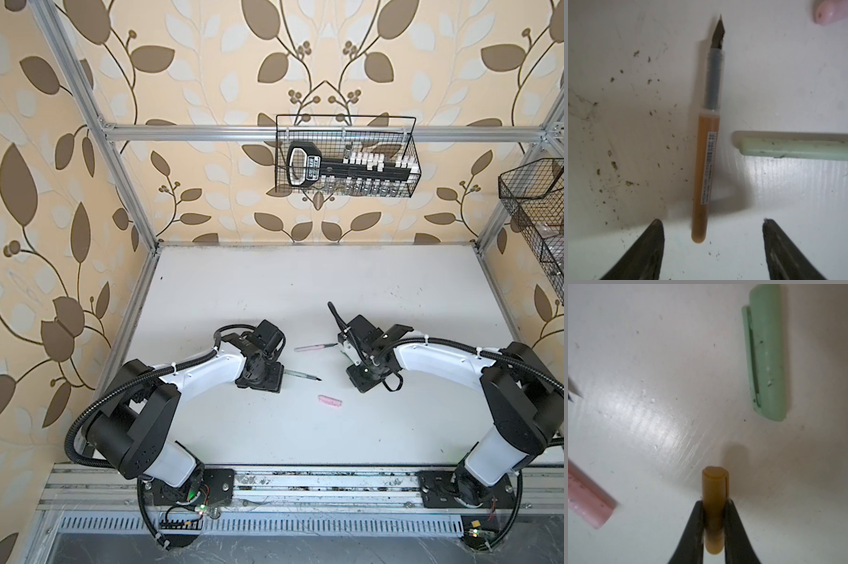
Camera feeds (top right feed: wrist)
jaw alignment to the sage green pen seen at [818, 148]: 0.06 meters right; 0.04 meters up
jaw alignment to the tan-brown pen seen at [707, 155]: 0.00 meters left; 0.04 meters up
